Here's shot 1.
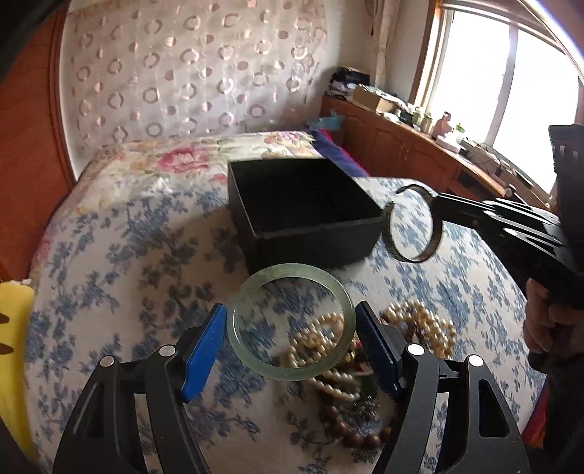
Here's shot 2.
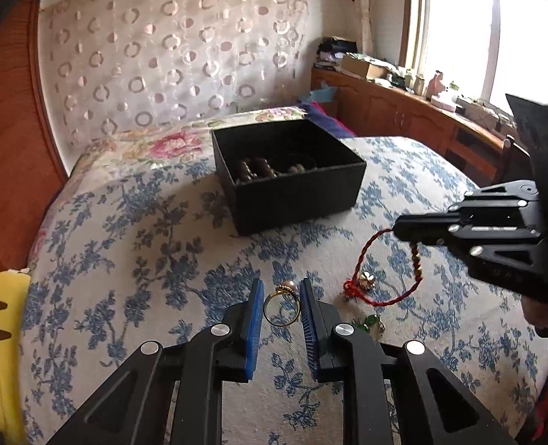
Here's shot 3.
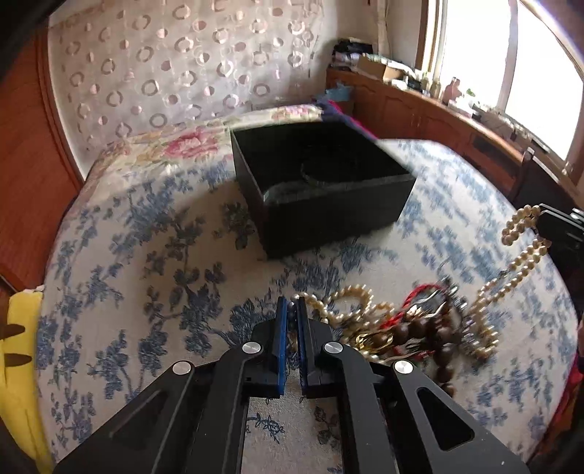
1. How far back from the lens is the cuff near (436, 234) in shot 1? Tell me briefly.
15.0cm or so.
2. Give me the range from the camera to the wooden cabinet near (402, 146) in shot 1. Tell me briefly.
Roughly 128.7cm from the viewpoint.
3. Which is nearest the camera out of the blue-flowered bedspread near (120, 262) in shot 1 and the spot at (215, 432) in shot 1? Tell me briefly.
The spot at (215, 432) in shot 1 is nearer the lens.
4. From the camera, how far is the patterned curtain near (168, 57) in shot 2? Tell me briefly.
The patterned curtain near (168, 57) in shot 2 sits about 138.0cm away.
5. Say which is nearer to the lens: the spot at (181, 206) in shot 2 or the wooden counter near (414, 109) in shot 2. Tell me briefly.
the spot at (181, 206) in shot 2
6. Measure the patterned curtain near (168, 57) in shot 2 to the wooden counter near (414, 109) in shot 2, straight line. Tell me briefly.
The distance is about 183.9cm.
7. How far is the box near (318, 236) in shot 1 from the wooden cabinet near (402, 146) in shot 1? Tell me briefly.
It comes to 150.3cm.
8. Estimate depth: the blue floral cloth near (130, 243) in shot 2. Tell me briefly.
Around 20.1cm.
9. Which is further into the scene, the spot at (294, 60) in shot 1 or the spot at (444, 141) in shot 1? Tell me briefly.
The spot at (294, 60) in shot 1 is the farther one.
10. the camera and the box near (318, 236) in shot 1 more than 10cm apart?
yes
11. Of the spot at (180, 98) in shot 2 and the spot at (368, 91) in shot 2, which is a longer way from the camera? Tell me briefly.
The spot at (180, 98) in shot 2 sits farther back.
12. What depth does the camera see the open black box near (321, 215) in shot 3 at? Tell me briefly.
Looks like 14.7cm.
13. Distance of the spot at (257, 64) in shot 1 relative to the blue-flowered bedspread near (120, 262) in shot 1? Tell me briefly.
Roughly 200.4cm in a straight line.
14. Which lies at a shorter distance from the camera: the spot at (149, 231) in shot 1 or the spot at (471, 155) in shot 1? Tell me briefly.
It looks like the spot at (149, 231) in shot 1 is nearer.
